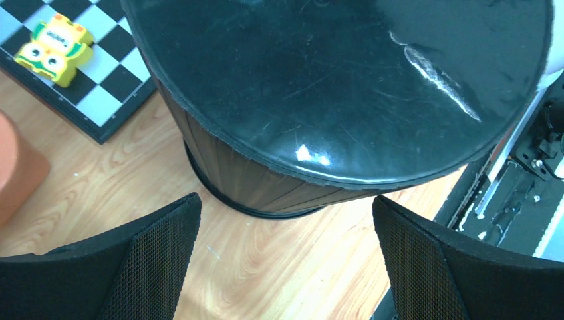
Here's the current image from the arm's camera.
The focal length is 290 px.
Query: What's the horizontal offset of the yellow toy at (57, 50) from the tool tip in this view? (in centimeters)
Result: 25.5 centimeters to the left
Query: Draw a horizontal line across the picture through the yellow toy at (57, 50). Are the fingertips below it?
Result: Yes
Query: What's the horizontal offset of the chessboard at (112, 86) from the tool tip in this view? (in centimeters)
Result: 20.8 centimeters to the left
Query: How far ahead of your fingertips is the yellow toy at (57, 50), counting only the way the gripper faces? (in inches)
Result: 8.2 inches
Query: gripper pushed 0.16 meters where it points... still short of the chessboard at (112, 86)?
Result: Yes
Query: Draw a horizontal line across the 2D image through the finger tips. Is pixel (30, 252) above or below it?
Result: Below
